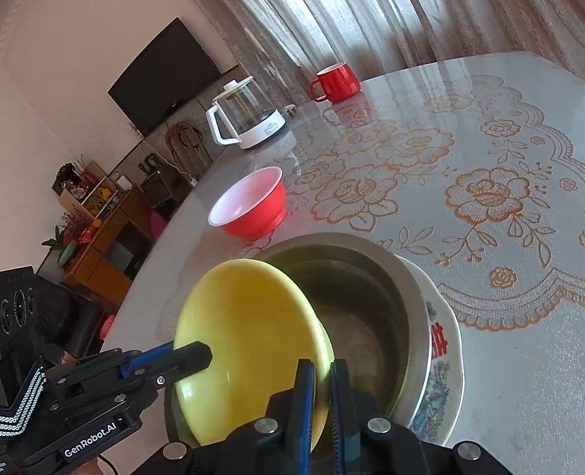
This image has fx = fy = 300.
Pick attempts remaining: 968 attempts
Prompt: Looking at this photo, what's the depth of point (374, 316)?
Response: Somewhere near 0.17 meters.

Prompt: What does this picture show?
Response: A black robotic gripper holds a yellow bowl near a larger bowl and a plate on a patterned table, with a small bowl, a jug and a mug further back.

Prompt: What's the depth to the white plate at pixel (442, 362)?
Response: It's roughly 0.13 meters from the lens.

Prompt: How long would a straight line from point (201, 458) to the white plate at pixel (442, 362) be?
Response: Looks like 0.12 meters.

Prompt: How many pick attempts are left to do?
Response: 968 attempts

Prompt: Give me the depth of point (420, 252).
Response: About 0.23 meters.

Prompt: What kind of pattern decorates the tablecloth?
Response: Brown floral embroidery-like pattern

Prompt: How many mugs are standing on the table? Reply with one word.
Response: One

